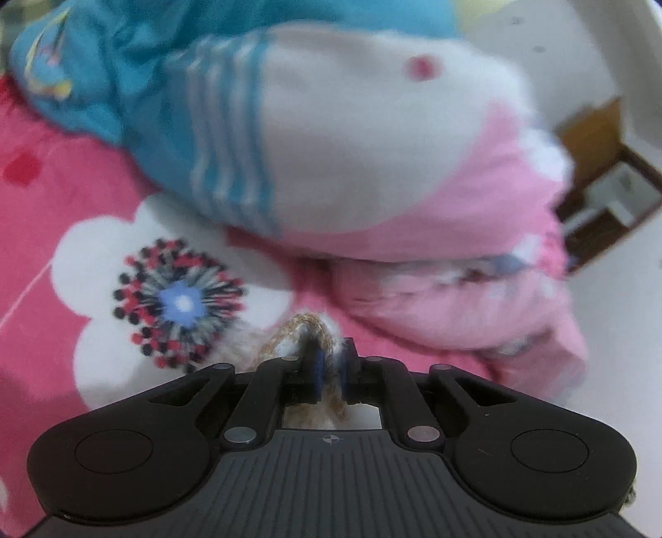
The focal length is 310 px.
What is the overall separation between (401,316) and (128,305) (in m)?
0.304

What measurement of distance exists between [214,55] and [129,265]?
0.182 m

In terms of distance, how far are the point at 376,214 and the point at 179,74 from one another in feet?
0.675

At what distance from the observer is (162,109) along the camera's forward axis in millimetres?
227

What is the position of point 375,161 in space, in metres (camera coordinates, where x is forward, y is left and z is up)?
(0.193, -0.028, 0.073)

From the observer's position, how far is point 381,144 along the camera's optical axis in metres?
0.187

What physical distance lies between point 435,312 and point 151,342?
33.6cm

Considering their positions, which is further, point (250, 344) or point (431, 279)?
point (431, 279)

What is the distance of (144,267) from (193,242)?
58 millimetres

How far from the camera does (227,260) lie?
11.66 inches

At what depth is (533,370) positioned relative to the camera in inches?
21.00

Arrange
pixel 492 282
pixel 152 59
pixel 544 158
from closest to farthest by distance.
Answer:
pixel 152 59 < pixel 544 158 < pixel 492 282

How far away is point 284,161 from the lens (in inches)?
7.85

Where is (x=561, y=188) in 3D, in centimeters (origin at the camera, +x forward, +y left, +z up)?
(36.6, -34.5, 12.8)

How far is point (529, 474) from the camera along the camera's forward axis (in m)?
0.043

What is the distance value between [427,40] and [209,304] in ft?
0.906

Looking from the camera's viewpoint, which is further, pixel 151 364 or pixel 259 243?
pixel 259 243

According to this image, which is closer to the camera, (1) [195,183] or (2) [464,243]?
(1) [195,183]

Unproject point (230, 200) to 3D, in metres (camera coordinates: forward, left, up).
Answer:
(0.225, 0.078, 0.056)

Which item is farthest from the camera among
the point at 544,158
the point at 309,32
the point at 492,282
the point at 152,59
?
the point at 492,282

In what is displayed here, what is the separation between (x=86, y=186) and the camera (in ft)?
0.690

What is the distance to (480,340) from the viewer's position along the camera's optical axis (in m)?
0.449

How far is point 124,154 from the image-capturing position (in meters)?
0.254
